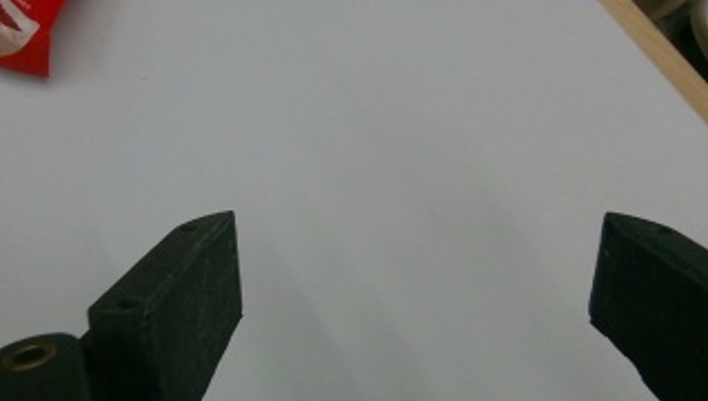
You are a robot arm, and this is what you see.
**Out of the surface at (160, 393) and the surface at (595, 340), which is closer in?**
The surface at (160, 393).

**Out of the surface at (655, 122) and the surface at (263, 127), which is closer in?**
The surface at (263, 127).

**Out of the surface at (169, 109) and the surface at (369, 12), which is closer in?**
The surface at (169, 109).

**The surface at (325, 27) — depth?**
26.0 cm.

